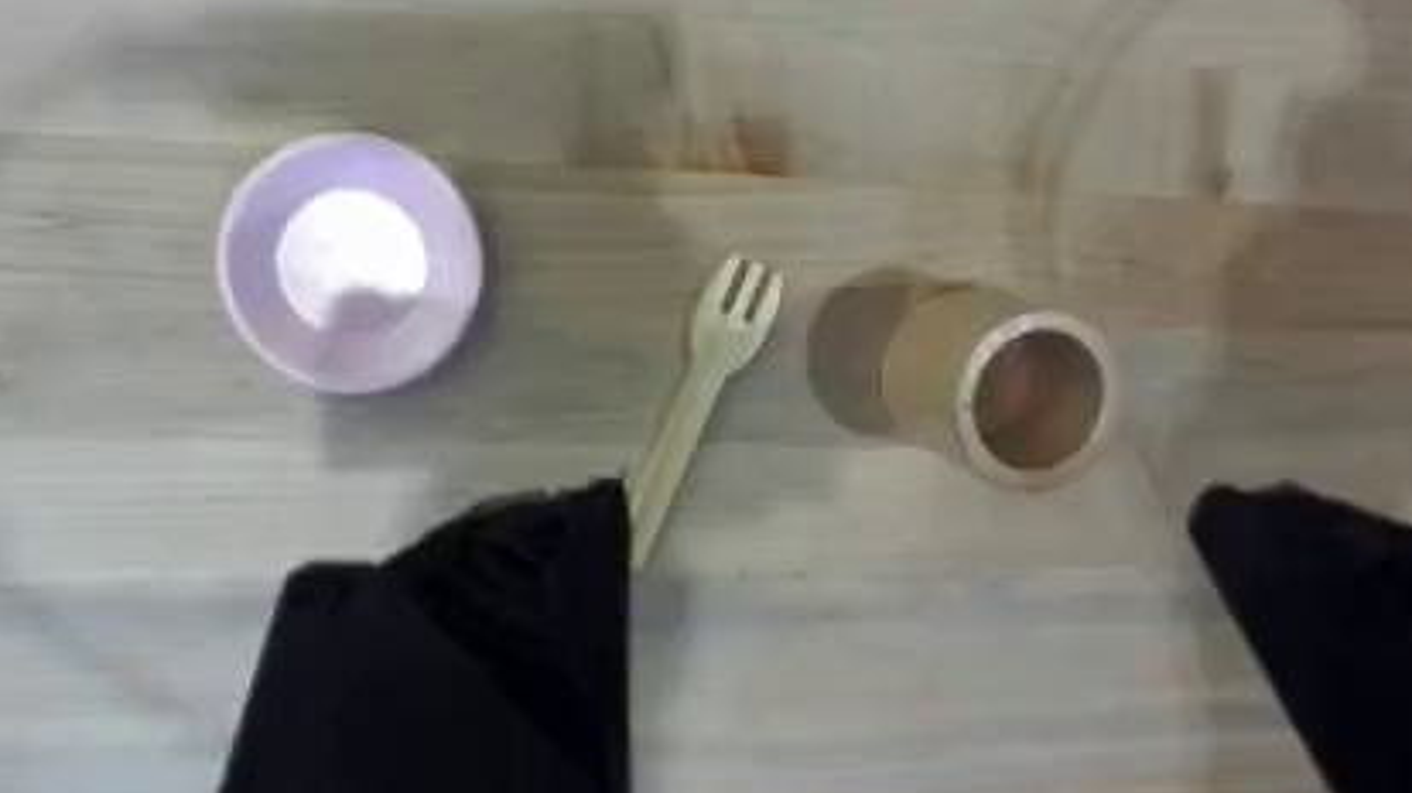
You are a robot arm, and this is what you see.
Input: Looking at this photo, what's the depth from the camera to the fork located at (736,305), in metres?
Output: 0.420 metres.
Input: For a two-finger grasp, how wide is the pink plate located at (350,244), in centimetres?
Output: 7.9 centimetres.
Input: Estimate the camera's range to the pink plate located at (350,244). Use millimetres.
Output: 386 millimetres.
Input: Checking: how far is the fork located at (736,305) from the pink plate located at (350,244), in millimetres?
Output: 128 millimetres.
